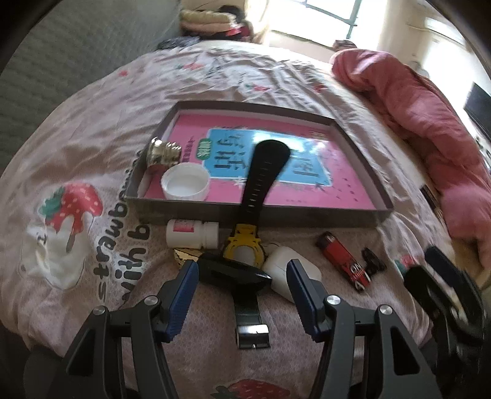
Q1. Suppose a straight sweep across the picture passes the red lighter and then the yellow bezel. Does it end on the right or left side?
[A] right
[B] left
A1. [B]

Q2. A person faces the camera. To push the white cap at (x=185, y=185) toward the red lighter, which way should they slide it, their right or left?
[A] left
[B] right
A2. [A]

